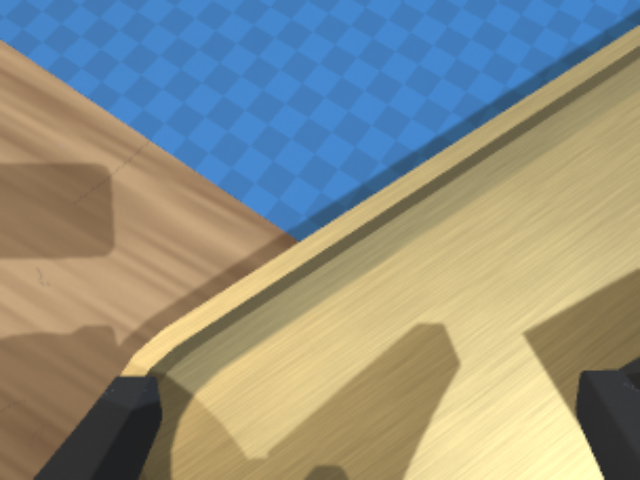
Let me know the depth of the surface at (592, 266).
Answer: 15.0cm.
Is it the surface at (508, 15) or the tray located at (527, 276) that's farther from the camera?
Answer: The surface at (508, 15) is further away.
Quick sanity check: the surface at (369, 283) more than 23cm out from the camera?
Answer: No.
